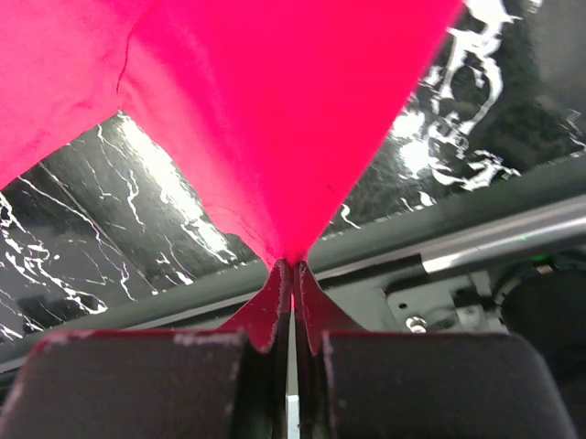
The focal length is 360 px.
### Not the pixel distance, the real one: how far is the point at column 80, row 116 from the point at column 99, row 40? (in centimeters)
about 4.9 cm

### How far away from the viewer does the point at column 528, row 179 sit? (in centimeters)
about 20.6 cm

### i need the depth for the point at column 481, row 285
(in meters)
about 0.237 m

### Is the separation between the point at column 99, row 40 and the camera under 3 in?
no

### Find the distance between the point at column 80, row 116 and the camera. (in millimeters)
about 214 mm

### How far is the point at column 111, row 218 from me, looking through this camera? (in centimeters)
about 25.9 cm

